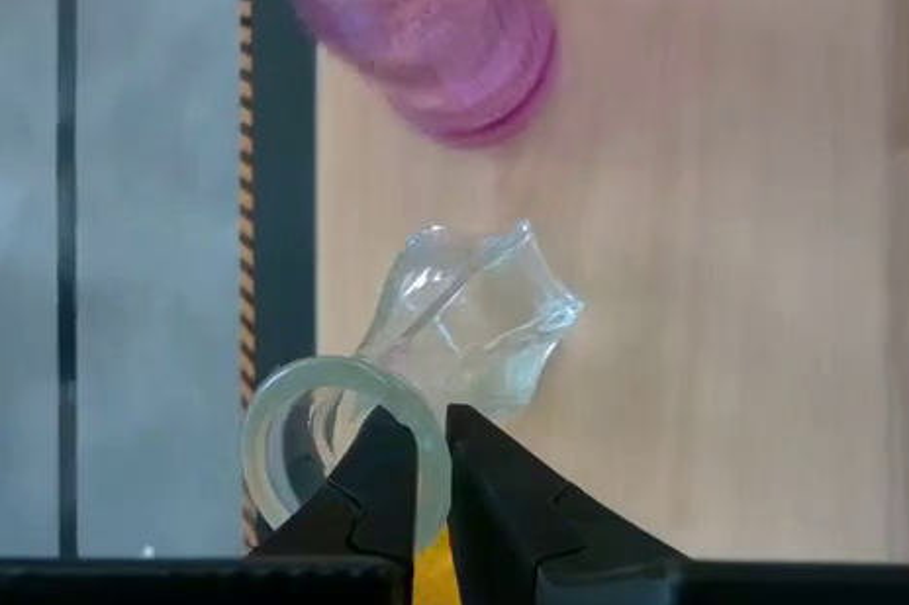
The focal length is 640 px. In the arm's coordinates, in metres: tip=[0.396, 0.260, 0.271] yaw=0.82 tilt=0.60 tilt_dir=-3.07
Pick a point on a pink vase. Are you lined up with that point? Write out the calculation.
Pink vase: pixel (441, 28)
Going straight down, the gripper lands at: (573, 391)
Gap right in the picture: about -0.015 m
Gap up in the picture: about 0.097 m
Picture right, in the arm's axes = (cos(yaw), sin(yaw)) = (cos(0.82), sin(0.82)) = (0.682, 0.731)
Picture up, in the arm's axes = (-sin(yaw), cos(yaw)) = (-0.731, 0.682)
Move = gap right * picture right + gap up * picture up = -0.015 * (0.682, 0.731) + 0.097 * (-0.731, 0.682) = (-0.081, 0.055) m
Target = tip + move = (0.396, 0.260) + (-0.081, 0.055) = (0.315, 0.315) m
Distance to move = sqrt((-0.081)^2 + 0.055^2) = 0.098 m
Lined up (within 0.02 m)? 0.098 >= 0.02, so no
